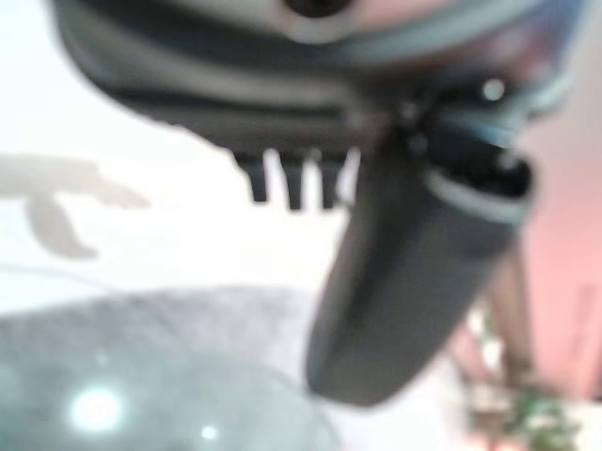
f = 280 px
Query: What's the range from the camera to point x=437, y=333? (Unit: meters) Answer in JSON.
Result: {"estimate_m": 0.062}
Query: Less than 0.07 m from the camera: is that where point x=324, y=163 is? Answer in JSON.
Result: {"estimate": false}
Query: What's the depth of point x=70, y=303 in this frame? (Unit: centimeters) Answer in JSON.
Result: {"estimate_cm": 31.3}
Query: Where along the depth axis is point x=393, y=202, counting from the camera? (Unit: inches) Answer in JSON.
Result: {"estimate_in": 2.0}
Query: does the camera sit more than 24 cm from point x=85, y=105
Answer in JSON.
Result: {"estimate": true}
